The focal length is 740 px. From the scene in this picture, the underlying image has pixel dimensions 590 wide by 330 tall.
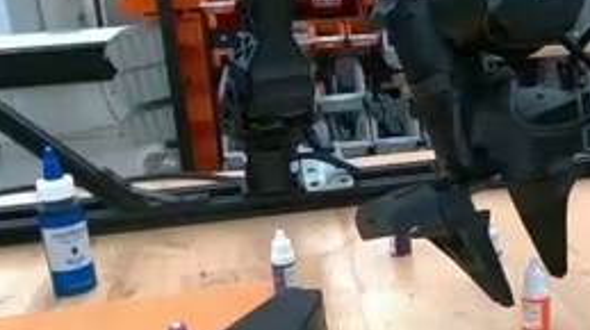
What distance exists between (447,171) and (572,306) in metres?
0.149

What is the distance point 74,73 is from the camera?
3688 millimetres

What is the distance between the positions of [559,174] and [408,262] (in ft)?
0.640

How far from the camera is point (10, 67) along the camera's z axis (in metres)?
3.689

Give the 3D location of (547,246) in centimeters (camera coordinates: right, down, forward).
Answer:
(16.6, 5.4, 46.4)

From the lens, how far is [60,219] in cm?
61.3

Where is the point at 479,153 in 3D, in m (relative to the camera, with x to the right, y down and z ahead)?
(0.113, -0.007, 0.437)

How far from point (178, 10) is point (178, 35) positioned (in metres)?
0.087

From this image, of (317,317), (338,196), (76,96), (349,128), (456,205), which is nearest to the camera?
(317,317)

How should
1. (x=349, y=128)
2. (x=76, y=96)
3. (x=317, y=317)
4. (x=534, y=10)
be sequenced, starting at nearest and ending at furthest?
(x=317, y=317) < (x=534, y=10) < (x=349, y=128) < (x=76, y=96)

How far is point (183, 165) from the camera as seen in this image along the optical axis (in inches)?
110.18

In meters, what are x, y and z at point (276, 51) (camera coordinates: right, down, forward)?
(-0.014, -0.108, 0.712)

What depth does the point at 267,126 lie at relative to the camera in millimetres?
759

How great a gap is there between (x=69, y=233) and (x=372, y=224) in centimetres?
29.0

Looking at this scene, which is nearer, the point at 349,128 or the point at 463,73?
the point at 463,73

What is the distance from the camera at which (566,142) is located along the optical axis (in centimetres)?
41.9

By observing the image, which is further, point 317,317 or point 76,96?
point 76,96

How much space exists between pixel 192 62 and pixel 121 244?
74.62 inches

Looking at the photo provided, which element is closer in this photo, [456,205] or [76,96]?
[456,205]

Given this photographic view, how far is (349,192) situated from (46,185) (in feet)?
0.984

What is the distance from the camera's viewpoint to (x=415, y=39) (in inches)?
17.55

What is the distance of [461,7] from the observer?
0.403 m

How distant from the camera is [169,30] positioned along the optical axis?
100.80 inches
